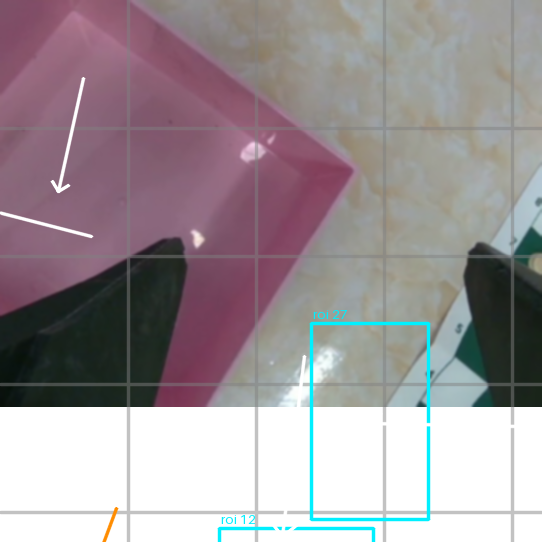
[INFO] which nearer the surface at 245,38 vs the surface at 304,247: the surface at 304,247
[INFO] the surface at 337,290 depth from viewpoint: 30.6 centimeters
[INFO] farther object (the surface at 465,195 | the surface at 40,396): the surface at 465,195
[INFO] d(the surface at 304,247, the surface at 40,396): 15.8 centimeters
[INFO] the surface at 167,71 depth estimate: 26.9 centimeters
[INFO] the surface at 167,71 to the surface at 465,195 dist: 21.0 centimeters
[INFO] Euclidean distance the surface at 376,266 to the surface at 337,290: 3.0 centimeters
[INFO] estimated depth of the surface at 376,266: 31.2 centimeters
